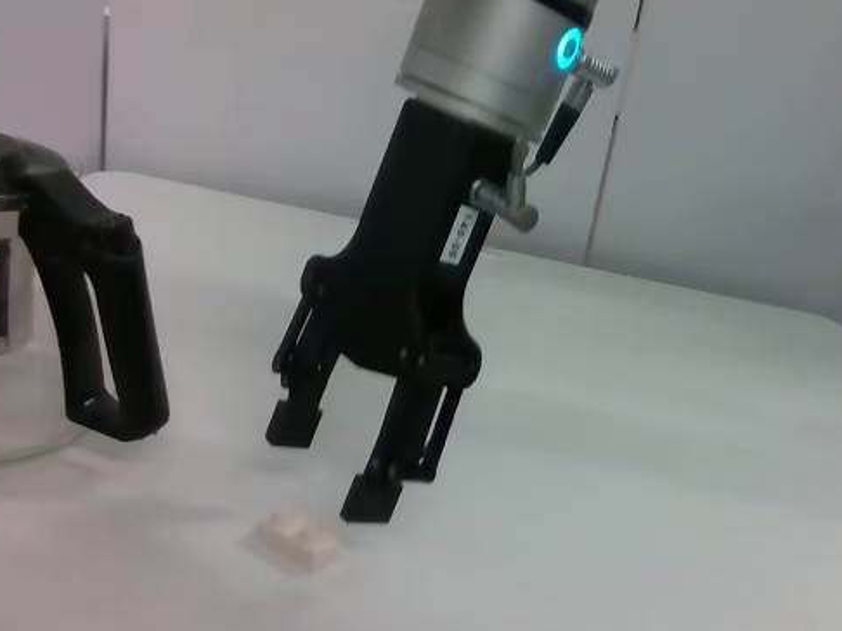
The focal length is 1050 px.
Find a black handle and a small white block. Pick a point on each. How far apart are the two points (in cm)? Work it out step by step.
Black handle: at (77, 238), depth ≈ 40.1 cm
Small white block: at (288, 533), depth ≈ 42.9 cm
Gap in the image plane ≈ 13.8 cm
Depth gap = 42.9 - 40.1 = 2.8 cm
Straight-line distance = sqrt(gap in the image plane^2 + depth gap^2) = sqrt(13.8^2 + 2.8^2) = 14.1 cm
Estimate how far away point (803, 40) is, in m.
0.763
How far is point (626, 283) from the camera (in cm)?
79.3
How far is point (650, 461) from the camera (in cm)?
54.1
